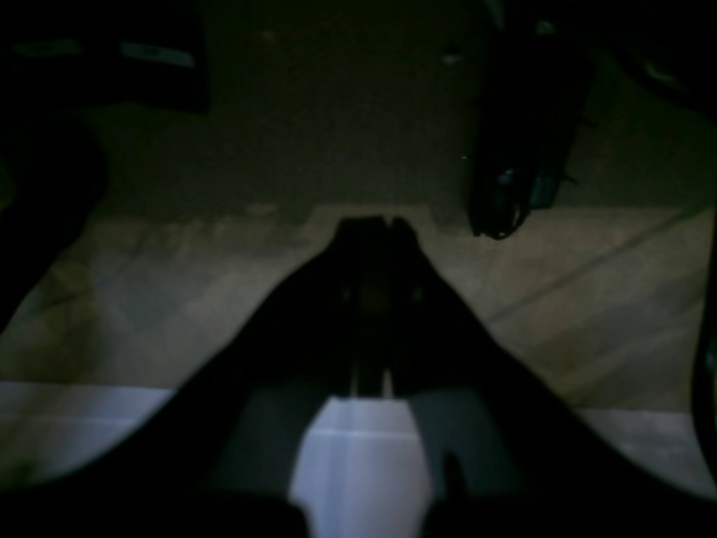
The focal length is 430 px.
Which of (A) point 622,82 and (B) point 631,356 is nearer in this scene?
(A) point 622,82

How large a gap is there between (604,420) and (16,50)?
1.367 metres

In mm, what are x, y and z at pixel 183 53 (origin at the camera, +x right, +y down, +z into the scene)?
(-220, -272, 540)

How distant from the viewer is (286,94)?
2.004 ft

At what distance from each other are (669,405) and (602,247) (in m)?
0.604

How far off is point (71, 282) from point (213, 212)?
15.61 inches

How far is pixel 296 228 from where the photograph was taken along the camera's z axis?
0.767 meters

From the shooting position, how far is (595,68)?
53.8 centimetres

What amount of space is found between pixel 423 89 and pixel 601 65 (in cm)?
23.6

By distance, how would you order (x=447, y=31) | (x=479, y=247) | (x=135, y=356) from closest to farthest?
1. (x=447, y=31)
2. (x=479, y=247)
3. (x=135, y=356)

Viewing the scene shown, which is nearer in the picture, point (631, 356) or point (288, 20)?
point (288, 20)

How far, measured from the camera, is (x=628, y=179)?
2.209 ft

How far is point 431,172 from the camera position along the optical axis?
67.5 cm

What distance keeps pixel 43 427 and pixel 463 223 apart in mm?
1093

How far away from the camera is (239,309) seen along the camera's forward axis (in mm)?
924

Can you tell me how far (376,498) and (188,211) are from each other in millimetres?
693

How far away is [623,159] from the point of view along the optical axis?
2.139ft

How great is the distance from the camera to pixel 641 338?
90.9 centimetres

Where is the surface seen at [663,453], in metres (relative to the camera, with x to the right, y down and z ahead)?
(0.754, 0.457, 1.032)

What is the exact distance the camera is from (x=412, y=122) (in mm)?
625

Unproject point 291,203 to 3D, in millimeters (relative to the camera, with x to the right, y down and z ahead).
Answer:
(-114, -111, 734)

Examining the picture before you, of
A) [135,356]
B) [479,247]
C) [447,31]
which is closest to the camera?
[447,31]

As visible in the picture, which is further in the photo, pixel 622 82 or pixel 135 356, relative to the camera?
pixel 135 356
